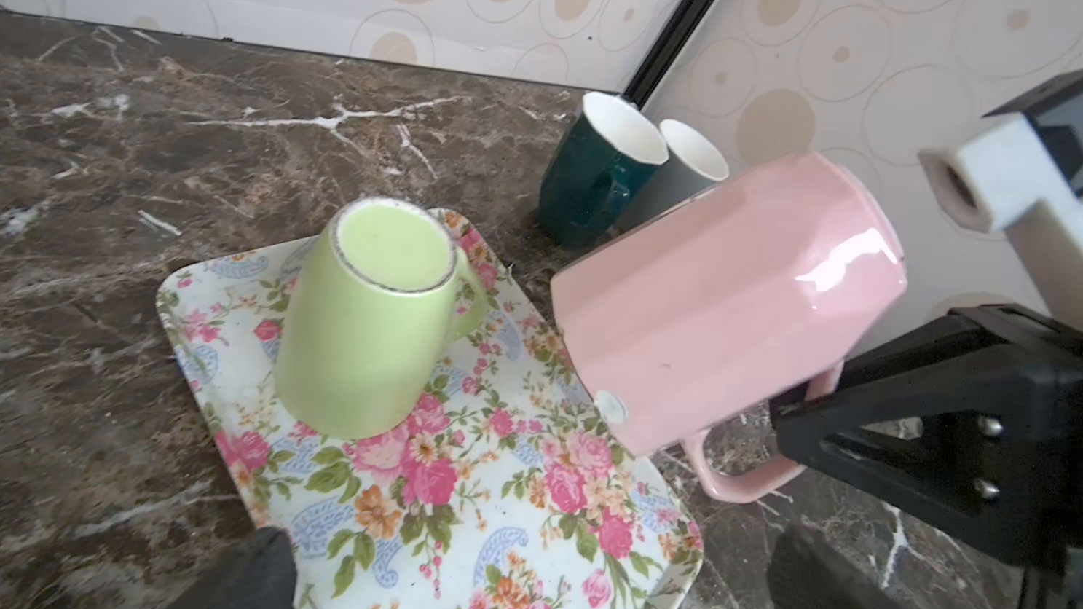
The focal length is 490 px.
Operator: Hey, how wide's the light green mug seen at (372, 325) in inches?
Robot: 2.9 inches.
